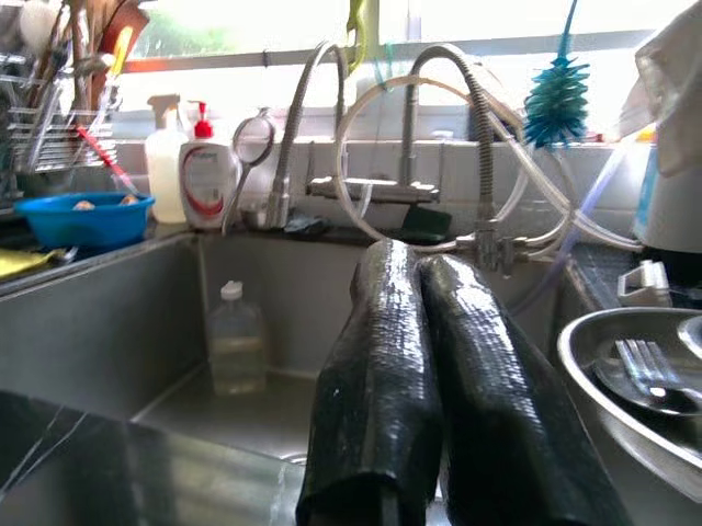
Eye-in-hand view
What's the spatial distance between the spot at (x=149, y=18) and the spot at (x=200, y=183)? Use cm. 31.4cm
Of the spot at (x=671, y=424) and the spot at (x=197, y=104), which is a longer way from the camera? The spot at (x=197, y=104)
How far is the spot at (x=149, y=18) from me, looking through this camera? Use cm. 72.4cm
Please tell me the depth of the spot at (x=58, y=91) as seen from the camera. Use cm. 63.8cm
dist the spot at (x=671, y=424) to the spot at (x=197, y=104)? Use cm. 66.4cm
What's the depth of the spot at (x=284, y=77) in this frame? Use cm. 68.0cm
